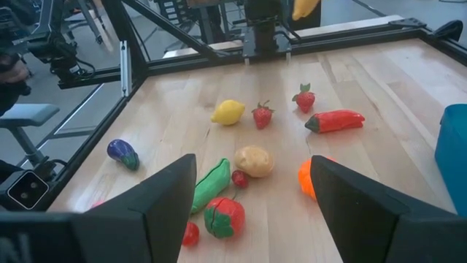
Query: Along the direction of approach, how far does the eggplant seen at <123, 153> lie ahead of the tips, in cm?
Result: 24.9
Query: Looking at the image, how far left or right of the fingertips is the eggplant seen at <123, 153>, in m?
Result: 0.189 left
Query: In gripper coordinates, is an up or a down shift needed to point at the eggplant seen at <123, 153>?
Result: down
